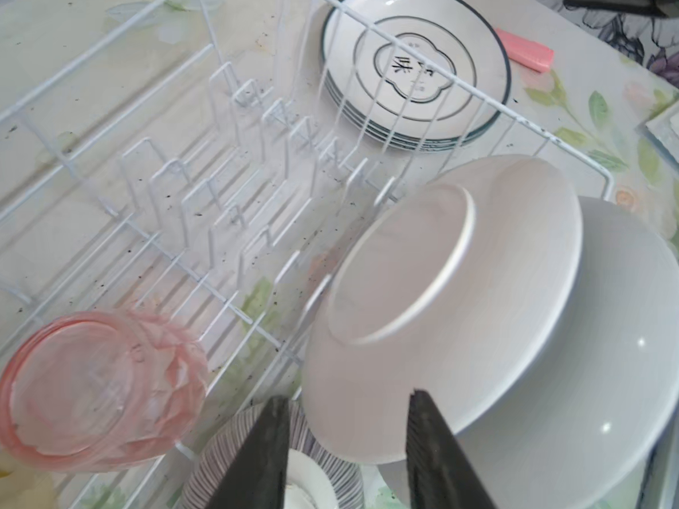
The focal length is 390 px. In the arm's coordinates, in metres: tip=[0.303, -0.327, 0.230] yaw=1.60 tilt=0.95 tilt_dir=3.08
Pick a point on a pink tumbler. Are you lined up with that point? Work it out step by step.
Pink tumbler: at (99, 389)
Spot straight below the gripper: (319, 416)
Error right in the picture: about -0.101 m
Error up in the picture: about 0.012 m
Picture right, in the arm's axes = (cos(yaw), sin(yaw)) = (cos(1.60), sin(1.60)) = (-0.029, 1.000)
Picture up, in the arm's axes = (-sin(yaw), cos(yaw)) = (-1.000, -0.029)
Move = error right * picture right + error up * picture up = -0.101 * (-0.029, 1.000) + 0.012 * (-1.000, -0.029) = (-0.009, -0.101) m
Target = tip + move = (0.303, -0.327) + (-0.009, -0.101) = (0.294, -0.428) m
Distance to move = sqrt((-0.009)^2 + (-0.101)^2) = 0.101 m
Lined up (within 0.02 m)? 0.101 >= 0.02, so no
